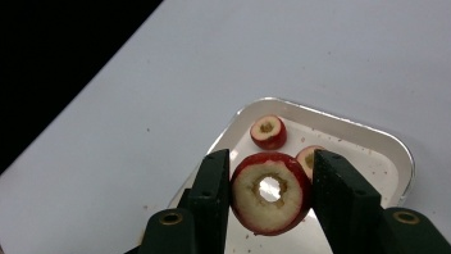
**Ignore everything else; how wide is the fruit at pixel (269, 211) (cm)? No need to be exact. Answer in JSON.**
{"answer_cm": 2}

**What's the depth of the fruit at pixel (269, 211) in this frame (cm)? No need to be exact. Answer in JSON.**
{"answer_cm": 8}

